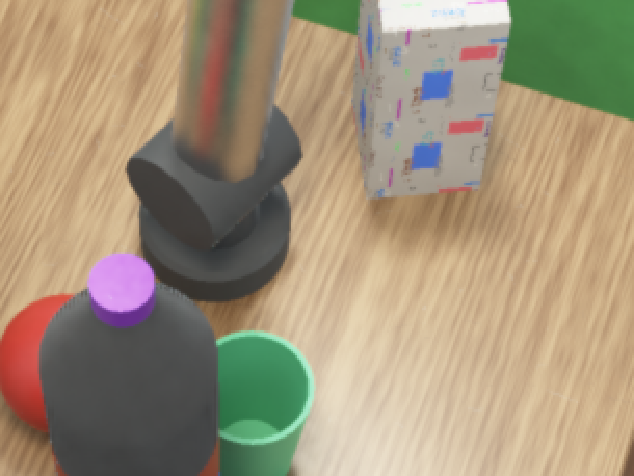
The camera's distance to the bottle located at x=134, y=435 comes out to 1.0 m.
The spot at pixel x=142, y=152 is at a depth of 1.3 m.
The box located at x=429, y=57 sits 1.3 m from the camera.
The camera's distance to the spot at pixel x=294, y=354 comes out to 1.2 m.
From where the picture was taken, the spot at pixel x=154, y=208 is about 1.3 m away.
